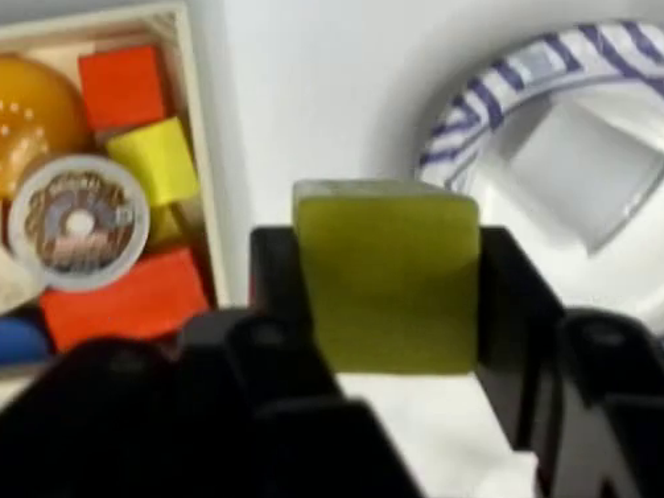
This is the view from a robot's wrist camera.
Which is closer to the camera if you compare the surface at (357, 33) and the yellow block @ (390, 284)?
the yellow block @ (390, 284)
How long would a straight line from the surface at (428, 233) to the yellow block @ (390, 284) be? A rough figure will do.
0.01 m
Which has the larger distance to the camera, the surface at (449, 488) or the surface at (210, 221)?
the surface at (449, 488)
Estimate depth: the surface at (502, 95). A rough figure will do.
0.37 m
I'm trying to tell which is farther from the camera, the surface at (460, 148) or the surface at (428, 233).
the surface at (460, 148)
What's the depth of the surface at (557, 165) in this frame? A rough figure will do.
0.37 m
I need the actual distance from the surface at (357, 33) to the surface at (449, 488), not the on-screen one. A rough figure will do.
0.19 m
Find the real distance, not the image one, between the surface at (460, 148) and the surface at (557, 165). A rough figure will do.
0.03 m
